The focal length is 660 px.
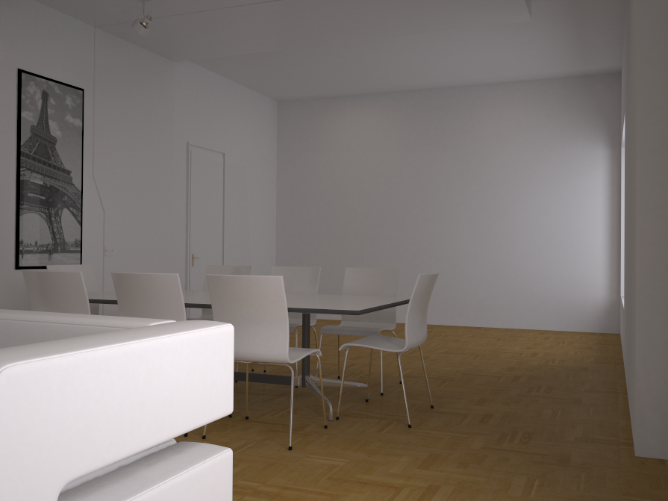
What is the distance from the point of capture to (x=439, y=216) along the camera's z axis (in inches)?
383

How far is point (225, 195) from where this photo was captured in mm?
9377

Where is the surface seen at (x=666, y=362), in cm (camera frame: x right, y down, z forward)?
(172, 58, 338)

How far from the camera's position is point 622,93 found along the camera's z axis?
8.18 meters

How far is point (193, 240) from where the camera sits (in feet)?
28.3

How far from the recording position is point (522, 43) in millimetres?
7630

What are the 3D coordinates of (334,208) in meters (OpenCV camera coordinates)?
(0.01, -0.66, 10.37)

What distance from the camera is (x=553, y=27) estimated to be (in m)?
7.06

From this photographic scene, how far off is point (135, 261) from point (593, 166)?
19.8 ft

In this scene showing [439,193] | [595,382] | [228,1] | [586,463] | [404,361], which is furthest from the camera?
[439,193]

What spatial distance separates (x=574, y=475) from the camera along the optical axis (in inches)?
123

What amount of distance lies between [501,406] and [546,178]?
17.5 feet

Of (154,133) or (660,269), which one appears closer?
(660,269)

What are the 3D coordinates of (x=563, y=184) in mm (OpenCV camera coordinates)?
(3169, -906, 9035)

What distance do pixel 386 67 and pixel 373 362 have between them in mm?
4221

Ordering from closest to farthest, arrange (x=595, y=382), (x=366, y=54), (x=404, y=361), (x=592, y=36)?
1. (x=595, y=382)
2. (x=404, y=361)
3. (x=592, y=36)
4. (x=366, y=54)

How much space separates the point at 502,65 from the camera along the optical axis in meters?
8.52

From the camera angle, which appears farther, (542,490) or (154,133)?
(154,133)

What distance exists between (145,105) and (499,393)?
198 inches

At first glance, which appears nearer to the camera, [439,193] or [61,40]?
[61,40]

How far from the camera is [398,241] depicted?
392 inches

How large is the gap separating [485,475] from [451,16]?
460 cm

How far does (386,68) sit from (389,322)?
4.54 m
